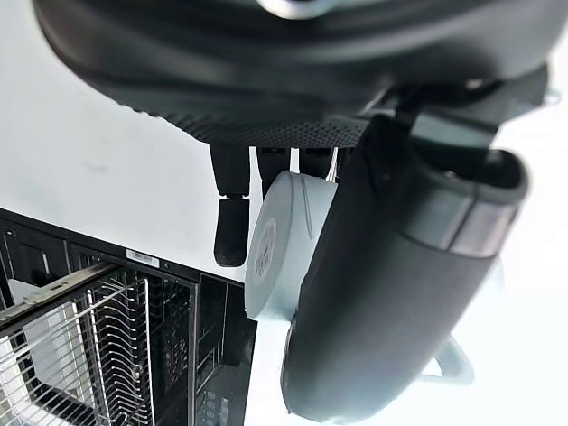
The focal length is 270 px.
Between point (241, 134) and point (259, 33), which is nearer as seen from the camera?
point (259, 33)

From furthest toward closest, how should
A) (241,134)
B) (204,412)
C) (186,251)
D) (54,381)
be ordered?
1. (54,381)
2. (204,412)
3. (186,251)
4. (241,134)

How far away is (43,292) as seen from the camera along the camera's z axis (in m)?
0.37

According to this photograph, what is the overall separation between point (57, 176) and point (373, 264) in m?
0.53

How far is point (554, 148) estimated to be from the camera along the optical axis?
0.980ft

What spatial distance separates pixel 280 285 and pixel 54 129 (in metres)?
0.47

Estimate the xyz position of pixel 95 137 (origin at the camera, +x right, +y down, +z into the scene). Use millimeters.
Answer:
(-252, -100, 378)

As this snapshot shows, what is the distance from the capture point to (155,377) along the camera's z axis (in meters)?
0.52

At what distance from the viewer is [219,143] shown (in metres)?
0.11

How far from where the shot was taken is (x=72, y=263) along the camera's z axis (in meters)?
0.48

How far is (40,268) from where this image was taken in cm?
51.2

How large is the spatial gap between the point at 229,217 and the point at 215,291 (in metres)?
0.29

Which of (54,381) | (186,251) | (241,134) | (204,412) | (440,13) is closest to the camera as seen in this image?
(440,13)

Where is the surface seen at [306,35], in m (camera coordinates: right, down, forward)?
(0.003, -0.024, 0.038)

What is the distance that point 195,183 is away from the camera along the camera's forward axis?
1.130 feet

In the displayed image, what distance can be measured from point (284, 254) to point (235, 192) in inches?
2.24

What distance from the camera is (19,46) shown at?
379mm

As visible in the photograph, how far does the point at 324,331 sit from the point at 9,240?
2.295ft

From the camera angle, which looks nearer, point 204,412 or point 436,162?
point 436,162

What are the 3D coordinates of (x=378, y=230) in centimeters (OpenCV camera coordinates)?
(1.5, 0.3, 4.1)

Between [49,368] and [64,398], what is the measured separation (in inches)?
3.41

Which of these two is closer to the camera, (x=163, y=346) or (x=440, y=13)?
(x=440, y=13)

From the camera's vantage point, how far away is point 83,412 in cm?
59.6
